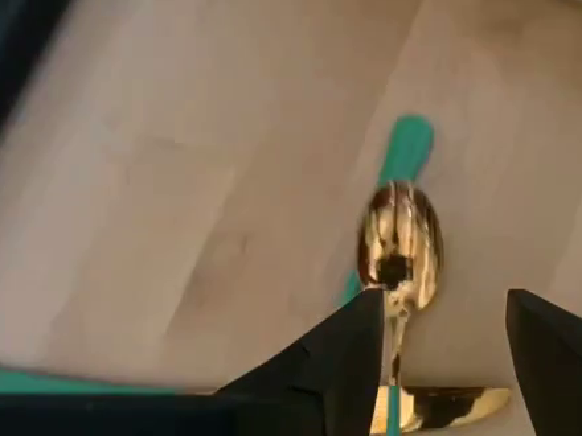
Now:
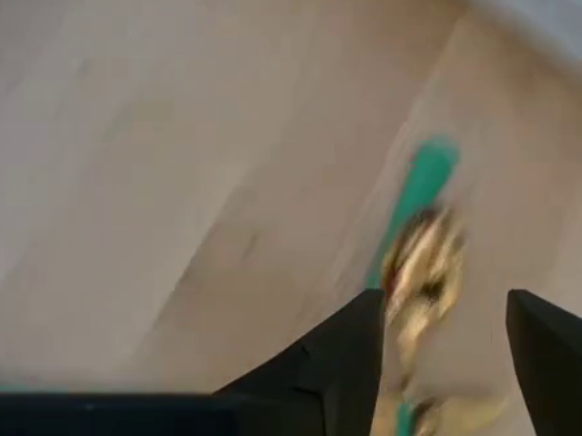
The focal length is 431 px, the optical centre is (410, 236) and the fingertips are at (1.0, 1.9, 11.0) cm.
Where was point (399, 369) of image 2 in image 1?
[389, 356]
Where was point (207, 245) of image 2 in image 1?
[207, 251]
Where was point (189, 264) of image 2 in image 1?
[194, 271]
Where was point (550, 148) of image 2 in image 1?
[556, 96]
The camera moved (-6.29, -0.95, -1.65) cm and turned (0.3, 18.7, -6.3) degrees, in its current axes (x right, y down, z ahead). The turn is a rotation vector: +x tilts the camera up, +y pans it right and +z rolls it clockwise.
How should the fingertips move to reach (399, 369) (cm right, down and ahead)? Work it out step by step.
Same point in image 1: (389, 356)
Lens distortion: small
Corrected for the turn = (389, 356) rotated by (-0.3, -18.7, 6.3) degrees = (226, 357)
Parallax in x = 226 - 399 = -173 px
Pixels from centre = 226 - 410 = -184 px
Depth = (focal length * move right - pixels from centre * move ahead) / parallax = (431 * (-6.29) - (-184) * (-1.65)) / (-173) = (-2710.99 - 303.6) / (-173) = -3014.59 / (-173) = 17.4 cm
Right of the camera = (x - centre x) * depth / focal length = (399 - 410) * 17.4 / 431 = -0.4 cm
Down from the camera = (y - centre y) * depth / focal length = (369 - 236) * 17.4 / 431 = 5.4 cm
Offset = (right, down, depth) - fingertips = (-0.4, 5.4, 17.4) - (1.0, 1.9, 11.0) = (-1.4, 3.5, 6.4) cm
If I closed now, would that point be between the fingertips? no
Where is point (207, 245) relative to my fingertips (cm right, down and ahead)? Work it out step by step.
Same point in image 1: (207, 251)
Lens distortion: small
Corrected for the turn = (207, 251) rotated by (-0.3, -18.7, 6.3) degrees = (-6, 220)
Parallax in x = -6 - 207 = -213 px
Pixels from centre = -6 - 410 = -416 px
Depth = (focal length * move right - pixels from centre * move ahead) / parallax = (431 * (-6.29) - (-416) * (-1.65)) / (-213) = (-2710.99 - 686.4) / (-213) = -3397.39 / (-213) = 16.0 cm
Right of the camera = (x - centre x) * depth / focal length = (207 - 410) * 16.0 / 431 = -7.5 cm
Down from the camera = (y - centre y) * depth / focal length = (245 - 236) * 16.0 / 431 = 0.3 cm
Offset = (right, down, depth) - fingertips = (-7.5, 0.3, 16.0) - (1.0, 1.9, 11.0) = (-8.5, -1.6, 5.0) cm
If I closed now, would that point be between the fingertips? no
